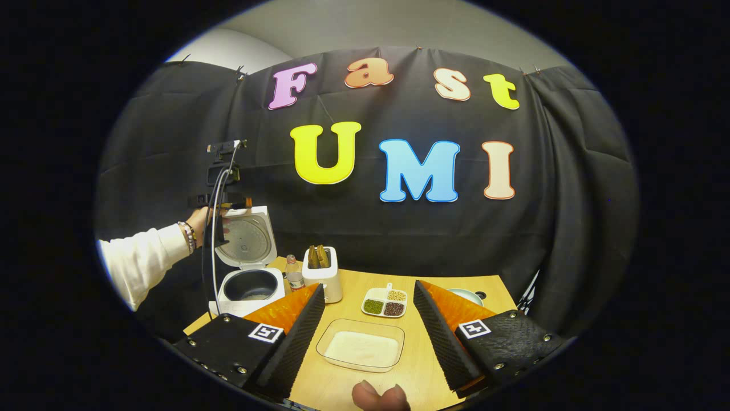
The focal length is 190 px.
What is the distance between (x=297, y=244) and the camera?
0.888 m

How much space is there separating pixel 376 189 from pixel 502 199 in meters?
0.604

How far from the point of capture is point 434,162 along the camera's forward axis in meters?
0.719

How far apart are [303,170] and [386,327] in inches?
30.77

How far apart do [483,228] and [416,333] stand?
0.602 m

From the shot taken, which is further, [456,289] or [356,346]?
[456,289]

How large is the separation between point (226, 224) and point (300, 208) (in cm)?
40.9

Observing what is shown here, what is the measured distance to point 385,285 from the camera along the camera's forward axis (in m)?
0.699

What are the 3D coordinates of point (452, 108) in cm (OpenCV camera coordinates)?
(38.9, -51.7, 64.3)

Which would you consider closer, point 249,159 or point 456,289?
point 456,289

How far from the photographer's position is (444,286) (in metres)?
0.658

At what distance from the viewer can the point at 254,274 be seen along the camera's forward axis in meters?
0.521

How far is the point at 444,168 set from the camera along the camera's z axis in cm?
71.9

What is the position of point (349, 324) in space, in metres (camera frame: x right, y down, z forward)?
(-0.055, 0.419, 0.479)

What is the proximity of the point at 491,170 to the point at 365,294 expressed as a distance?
0.805 metres

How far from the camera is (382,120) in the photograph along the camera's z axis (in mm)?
702

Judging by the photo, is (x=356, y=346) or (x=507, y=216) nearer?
(x=356, y=346)

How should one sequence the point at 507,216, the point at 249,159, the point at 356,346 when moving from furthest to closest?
the point at 249,159, the point at 507,216, the point at 356,346

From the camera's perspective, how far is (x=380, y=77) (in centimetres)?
64.3

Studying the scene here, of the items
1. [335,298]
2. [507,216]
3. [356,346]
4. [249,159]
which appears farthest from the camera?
[249,159]

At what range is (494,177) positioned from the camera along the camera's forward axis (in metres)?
0.678

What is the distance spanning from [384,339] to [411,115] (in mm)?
948

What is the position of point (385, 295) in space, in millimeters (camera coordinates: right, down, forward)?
(73, 371, 621)
